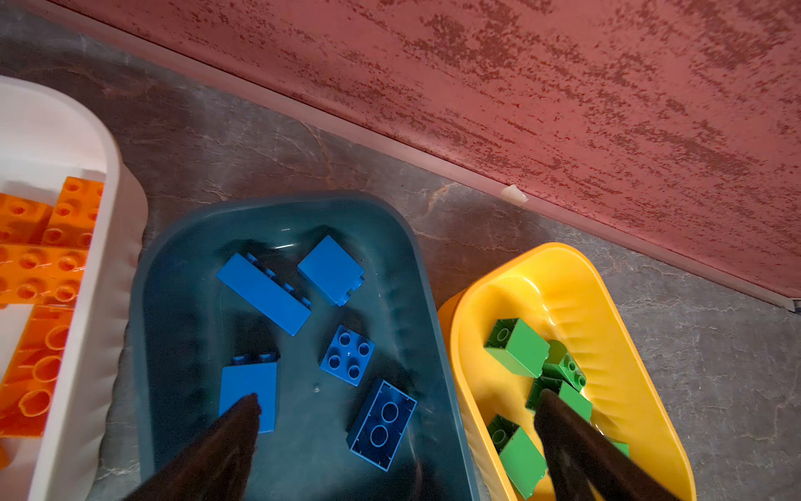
1. With pixel columns counted from the left edge, is the orange brick at 71,226's column minus the centre column positive or negative?
Negative
2. Compared with panning right, does panning the camera left carry less or more chance of the orange brick at 71,226 blocking the middle of the view?
More
